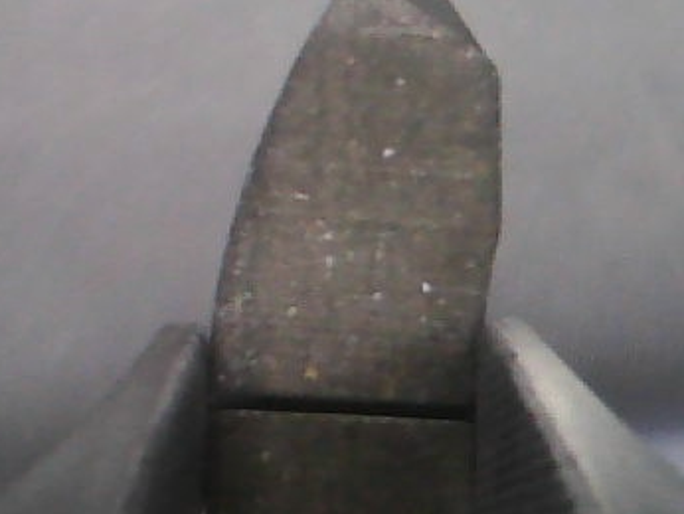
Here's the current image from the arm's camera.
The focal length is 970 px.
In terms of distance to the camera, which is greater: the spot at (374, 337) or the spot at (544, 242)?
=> spot at (544, 242)
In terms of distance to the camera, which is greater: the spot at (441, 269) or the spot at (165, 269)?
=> spot at (165, 269)
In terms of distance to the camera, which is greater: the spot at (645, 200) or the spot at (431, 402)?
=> spot at (645, 200)
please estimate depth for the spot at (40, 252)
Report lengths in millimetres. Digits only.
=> 453
